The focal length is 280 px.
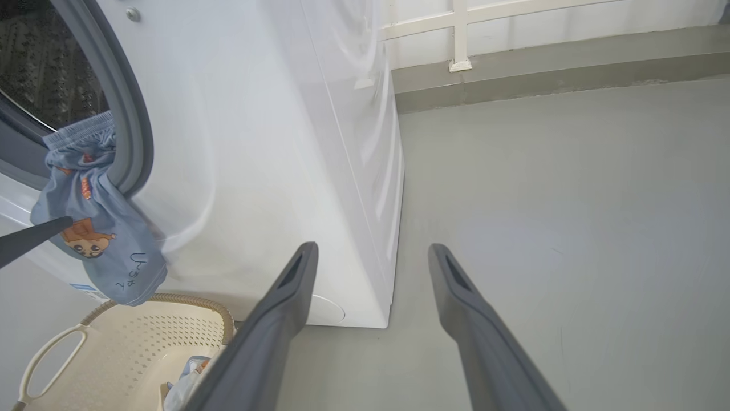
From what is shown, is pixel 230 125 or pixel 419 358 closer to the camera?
pixel 230 125

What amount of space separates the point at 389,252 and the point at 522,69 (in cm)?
73.6

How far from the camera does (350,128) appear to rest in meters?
0.260

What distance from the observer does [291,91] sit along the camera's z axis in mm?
170

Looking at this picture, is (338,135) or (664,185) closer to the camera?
(338,135)

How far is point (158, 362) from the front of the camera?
47.4 centimetres

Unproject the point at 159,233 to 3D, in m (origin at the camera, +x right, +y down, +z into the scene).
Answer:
(-0.247, 0.030, 0.328)

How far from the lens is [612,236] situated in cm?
44.1

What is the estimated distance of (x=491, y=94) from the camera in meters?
0.825

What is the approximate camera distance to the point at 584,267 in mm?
415

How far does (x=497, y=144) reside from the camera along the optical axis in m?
0.691

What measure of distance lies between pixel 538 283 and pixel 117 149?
0.544 m

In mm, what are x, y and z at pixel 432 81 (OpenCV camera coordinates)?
(209, -394, 868)

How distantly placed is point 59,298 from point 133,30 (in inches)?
32.91

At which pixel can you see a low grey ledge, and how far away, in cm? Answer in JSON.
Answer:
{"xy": [542, 63], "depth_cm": 81.1}

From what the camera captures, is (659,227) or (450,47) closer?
(659,227)

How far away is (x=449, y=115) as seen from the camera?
0.849 metres

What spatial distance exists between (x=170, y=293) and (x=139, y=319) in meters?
0.118
